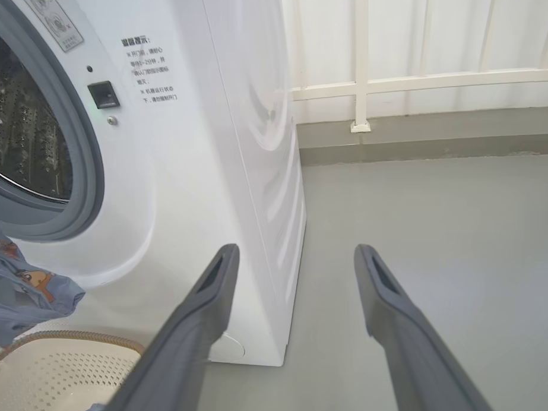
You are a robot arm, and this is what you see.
Measured from the camera, the spot at pixel [272, 88] sits behind the spot at pixel [119, 213] by 7 cm.
Between the spot at pixel [188, 42] and the spot at pixel [374, 50], the lens is nearest to the spot at pixel [188, 42].
From where the picture was taken, the spot at pixel [338, 141] is about 97 cm away.
The spot at pixel [369, 145] lies at roughly 93 cm from the camera.
The z-distance from the camera to the spot at pixel [151, 123] is 24 cm.
The real-world distance between the spot at pixel [272, 88] and the spot at pixel [374, 50] is approximately 65 cm.
